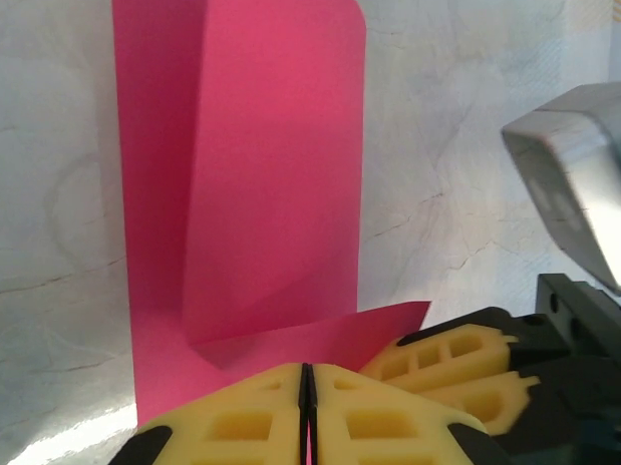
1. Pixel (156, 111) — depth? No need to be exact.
10 cm
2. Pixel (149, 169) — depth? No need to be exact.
10 cm
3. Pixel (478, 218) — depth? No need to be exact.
26 cm
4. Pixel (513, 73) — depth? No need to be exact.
29 cm
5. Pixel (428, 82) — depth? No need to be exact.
21 cm
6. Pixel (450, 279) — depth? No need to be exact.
24 cm
